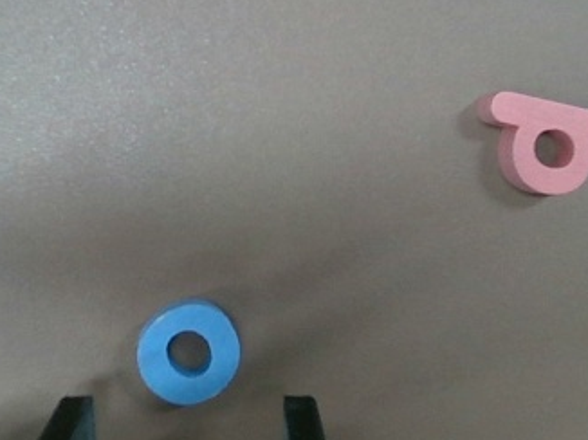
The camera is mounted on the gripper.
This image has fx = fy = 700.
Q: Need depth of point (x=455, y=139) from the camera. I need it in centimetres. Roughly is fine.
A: 19 centimetres.
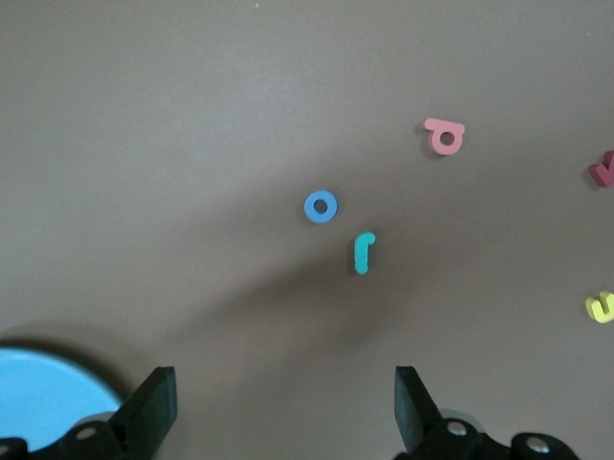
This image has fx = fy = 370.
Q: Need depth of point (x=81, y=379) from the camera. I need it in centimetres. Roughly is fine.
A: 28 centimetres.
